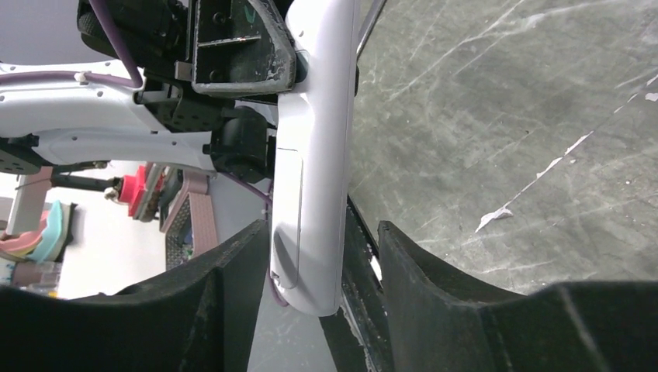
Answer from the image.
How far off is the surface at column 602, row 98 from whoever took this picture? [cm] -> Somewhere near 24.9 cm.
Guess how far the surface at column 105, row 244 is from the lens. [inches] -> I'd say 103.6 in.
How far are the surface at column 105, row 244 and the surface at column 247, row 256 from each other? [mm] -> Estimated: 3120 mm.
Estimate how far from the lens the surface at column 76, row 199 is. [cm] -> Approximately 279.7 cm.
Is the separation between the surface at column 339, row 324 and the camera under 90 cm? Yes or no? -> yes
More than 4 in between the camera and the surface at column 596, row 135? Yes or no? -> yes
